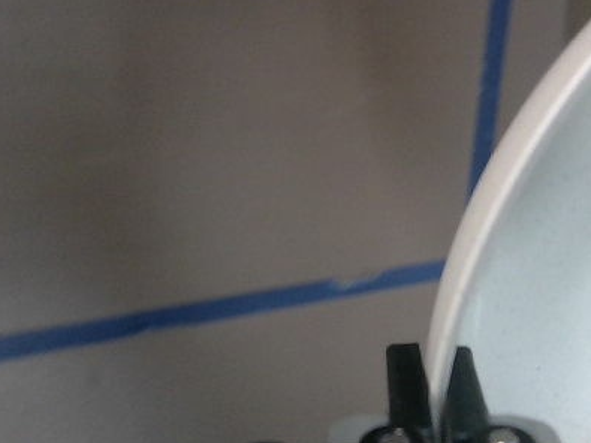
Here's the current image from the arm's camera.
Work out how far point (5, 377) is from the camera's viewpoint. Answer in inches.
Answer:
Roughly 10.5 inches.
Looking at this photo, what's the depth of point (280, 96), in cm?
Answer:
Depth: 25.1 centimeters.
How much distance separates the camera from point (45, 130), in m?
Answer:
Looks like 0.237 meters.
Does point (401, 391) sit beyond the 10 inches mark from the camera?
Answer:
no
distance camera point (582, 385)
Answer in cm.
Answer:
18.4 centimeters from the camera.
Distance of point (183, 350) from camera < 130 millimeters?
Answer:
no
